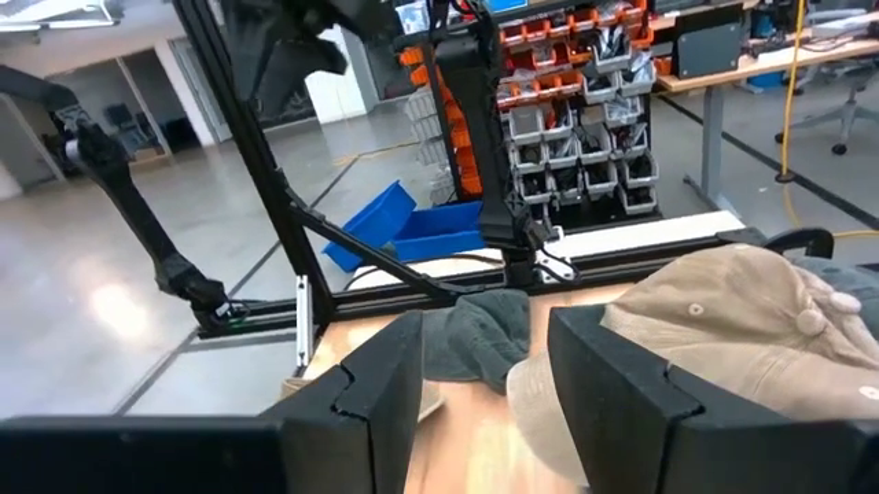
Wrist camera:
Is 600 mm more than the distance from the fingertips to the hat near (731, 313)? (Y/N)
Y.

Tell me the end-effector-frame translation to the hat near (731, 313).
Right by 183 mm, then down by 87 mm, then forward by 165 mm.

